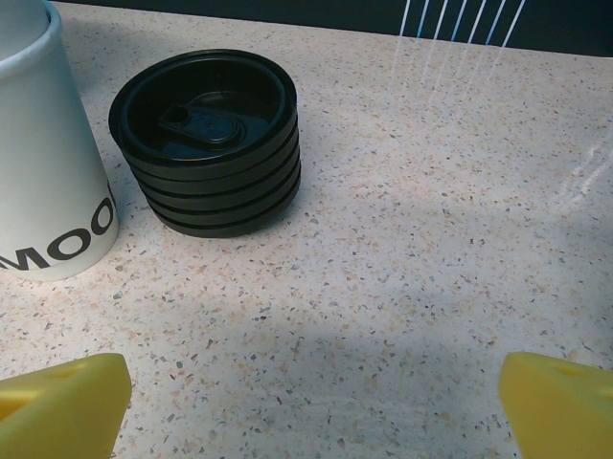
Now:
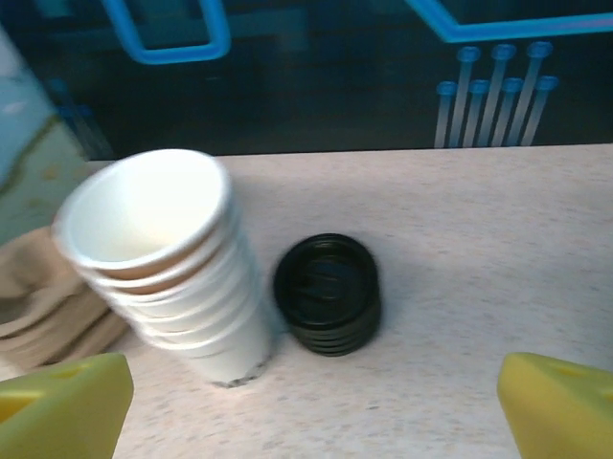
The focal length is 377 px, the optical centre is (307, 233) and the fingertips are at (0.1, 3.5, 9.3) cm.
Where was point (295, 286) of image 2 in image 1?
[160, 120]
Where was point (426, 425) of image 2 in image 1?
[341, 346]
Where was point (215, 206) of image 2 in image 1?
out of view
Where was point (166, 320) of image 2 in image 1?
out of view
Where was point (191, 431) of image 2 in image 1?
out of view
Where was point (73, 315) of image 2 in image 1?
out of view
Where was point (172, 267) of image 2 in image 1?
out of view
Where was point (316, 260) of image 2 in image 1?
[203, 93]
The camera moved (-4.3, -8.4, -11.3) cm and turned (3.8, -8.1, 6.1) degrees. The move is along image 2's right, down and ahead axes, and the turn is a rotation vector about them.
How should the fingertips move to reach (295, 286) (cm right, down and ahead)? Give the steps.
In image 1: (160, 120)
Lens distortion: small
Without the rotation = (160, 120) rotated by (-3.8, 8.1, -6.1) degrees = (211, 164)
Disparity in y = 164 - 286 = -122 px
Pixels from centre = 164 - 233 = -69 px
Depth = (focal length × move down - pixels from centre × move ahead) / disparity = (377 × (-8.4) - (-69) × (-11.3)) / (-122) = (-3166.8 - 779.7) / (-122) = -3946.5 / (-122) = 32.3 cm
Right of the camera = (x - centre x) × depth / focal length = (295 - 307) × 32.3 / 377 = -1.0 cm
Down from the camera = (y - centre y) × depth / focal length = (286 - 233) × 32.3 / 377 = 4.5 cm
From the fingertips = (right, down, depth) - fingertips = (-1.0, 4.5, 32.3) - (0.1, 3.5, 9.3) = (-1.1, 1.0, 23.0) cm
Between the fingers? no
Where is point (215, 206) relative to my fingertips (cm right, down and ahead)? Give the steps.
In image 1: out of view, so can't triangulate
Estimated depth ≈ 19.0 cm
Right of the camera = (x - centre x) × depth / focal length = (215 - 307) × 19.0 / 377 = -4.6 cm
Down from the camera = (y - centre y) × depth / focal length = (206 - 233) × 19.0 / 377 = -1.4 cm
From the fingertips = (right, down, depth) - fingertips = (-4.6, -1.4, 19.0) - (0.1, 3.5, 9.3) = (-4.7, -4.9, 9.7) cm
Between the fingers? no
